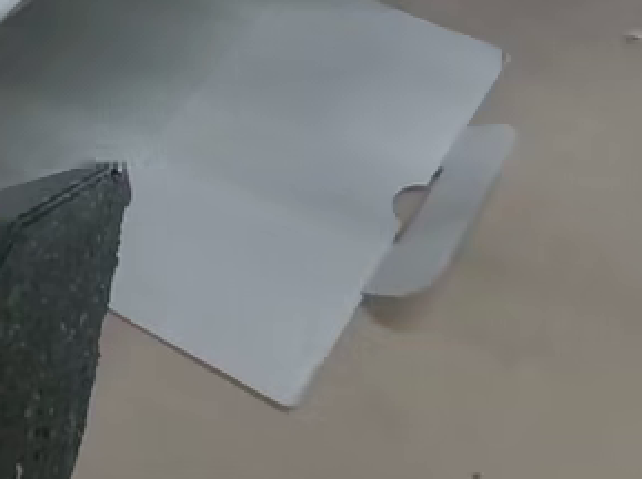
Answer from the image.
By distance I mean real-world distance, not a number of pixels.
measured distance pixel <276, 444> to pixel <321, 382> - 19 mm.
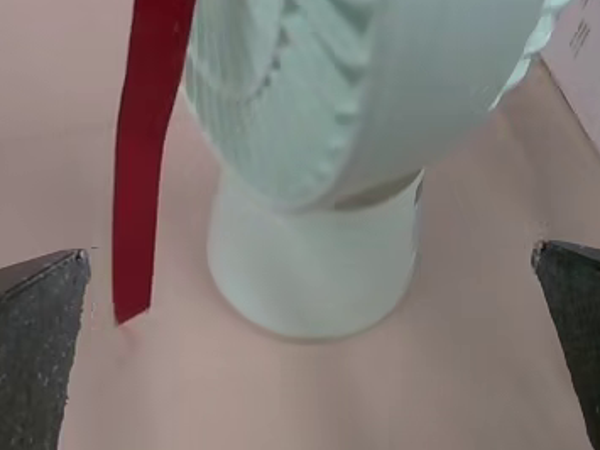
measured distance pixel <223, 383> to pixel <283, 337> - 27 mm.
